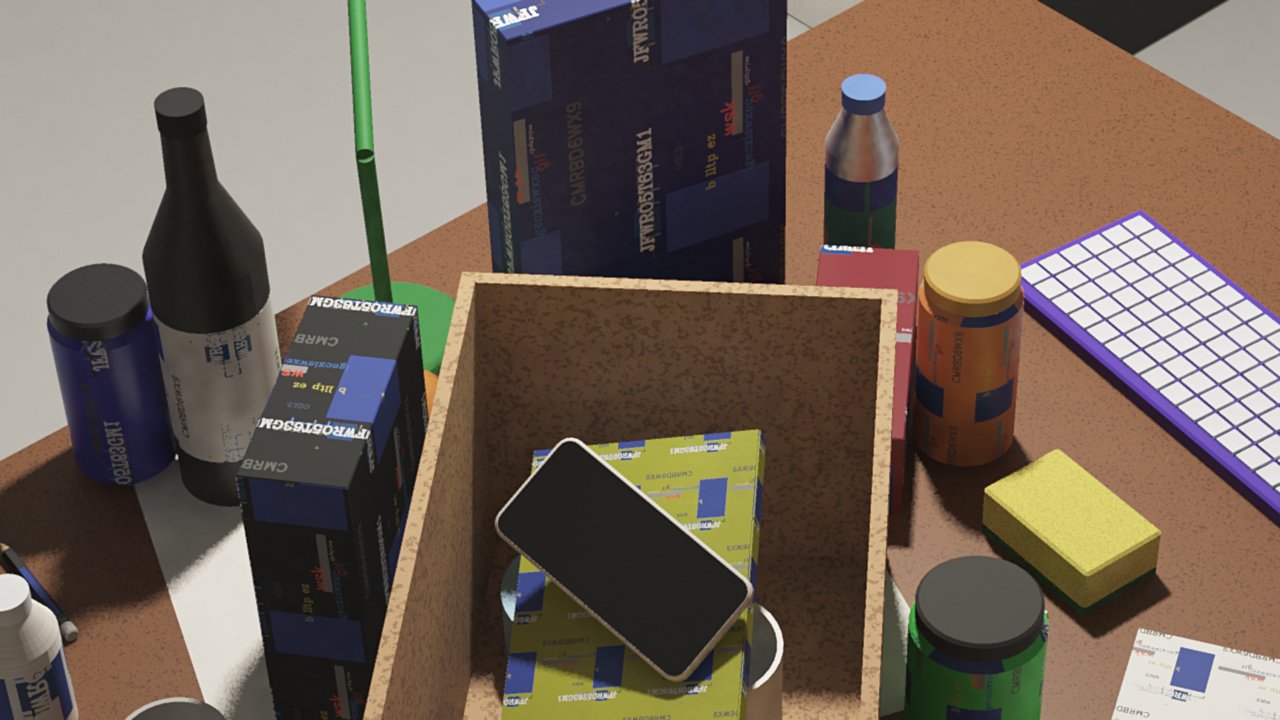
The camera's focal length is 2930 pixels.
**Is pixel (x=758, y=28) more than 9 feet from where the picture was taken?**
No

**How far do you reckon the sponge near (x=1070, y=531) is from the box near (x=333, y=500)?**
About 1.6 feet apart.

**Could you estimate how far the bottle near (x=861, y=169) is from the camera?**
Somewhere near 6.6 feet.

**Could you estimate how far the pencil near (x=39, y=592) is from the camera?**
Roughly 6.1 feet.

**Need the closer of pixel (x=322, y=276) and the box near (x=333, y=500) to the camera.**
I'd say the box near (x=333, y=500).

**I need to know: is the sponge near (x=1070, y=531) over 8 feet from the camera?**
No

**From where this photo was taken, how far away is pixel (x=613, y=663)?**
About 5.4 feet.

